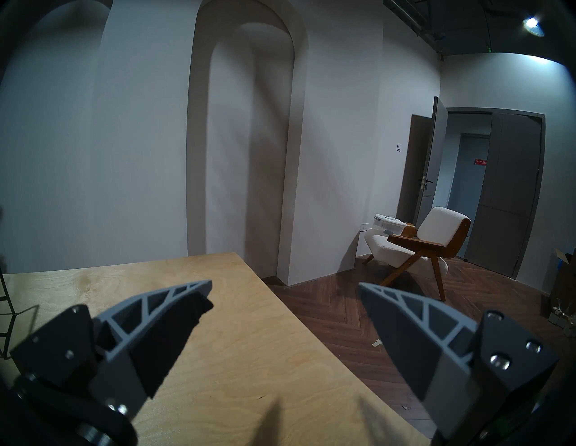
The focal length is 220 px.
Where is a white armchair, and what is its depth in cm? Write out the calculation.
Pixel: (442, 231)
Endpoints: (365, 234), (453, 257)
Size in the image = √((453 - 365)² + (257 - 234)²) = 91 px
True size ≈ 77.9 cm
Distance from the camera = focal length × true size / size in the image = 220 × 77.9 / 91 = 188.3 cm
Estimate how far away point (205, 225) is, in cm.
155.1
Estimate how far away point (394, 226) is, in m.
2.030
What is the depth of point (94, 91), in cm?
85.9
